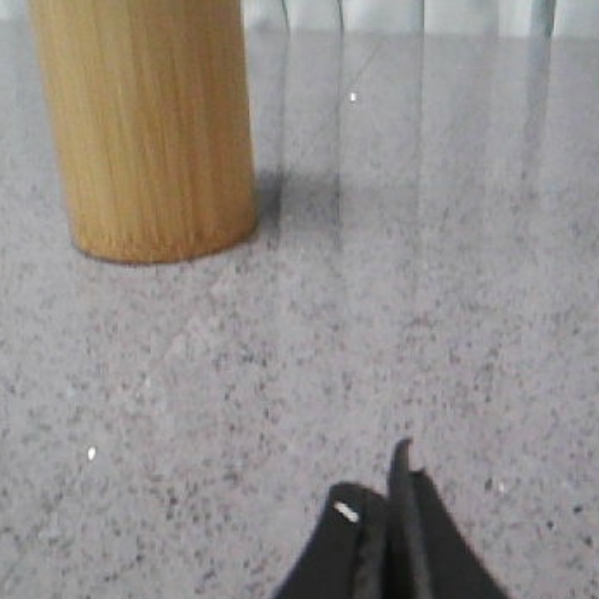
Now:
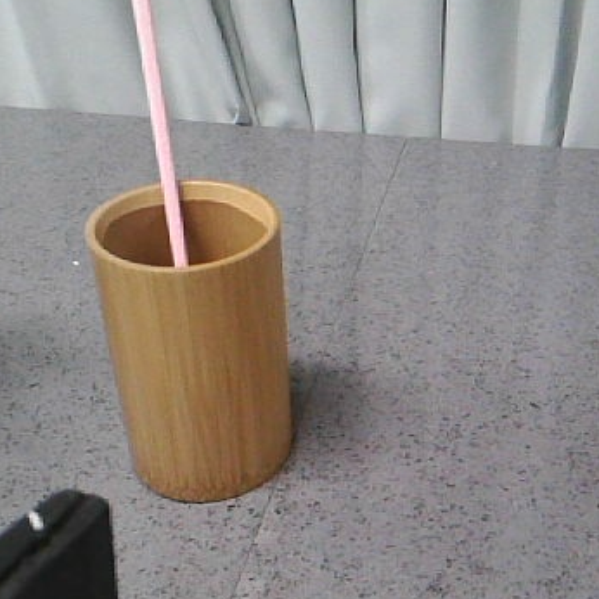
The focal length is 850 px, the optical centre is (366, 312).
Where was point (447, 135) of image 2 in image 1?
[430, 29]
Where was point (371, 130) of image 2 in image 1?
[350, 26]
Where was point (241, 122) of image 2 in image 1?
hidden
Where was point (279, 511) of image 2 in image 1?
[240, 270]
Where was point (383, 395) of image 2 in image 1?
[361, 191]
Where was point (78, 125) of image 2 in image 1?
hidden
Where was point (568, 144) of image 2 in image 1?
[558, 35]
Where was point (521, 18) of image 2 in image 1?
out of view
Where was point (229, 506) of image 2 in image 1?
[181, 267]
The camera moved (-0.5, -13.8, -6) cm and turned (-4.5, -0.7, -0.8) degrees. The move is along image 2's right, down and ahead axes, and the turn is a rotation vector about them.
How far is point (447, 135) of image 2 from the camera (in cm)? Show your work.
In image 1: (430, 29)
Lens distortion: small
With the camera's turn undone = (430, 29) rotated by (4.5, 0.7, 0.8) degrees = (447, -47)
Parallax in y = -47 - 135 = -182 px
Pixels from centre = -47 - 312 = -359 px
Depth = (focal length * move down - pixels from centre * move ahead) / parallax = (850 * (-13.8) - (-359) * (-6)) / (-182) = (-11730 - 2154) / (-182) = -13884 / (-182) = 76.3 cm
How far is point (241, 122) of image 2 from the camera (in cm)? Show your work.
In image 1: hidden, so can't triangulate
Estimated depth: about 79.6 cm
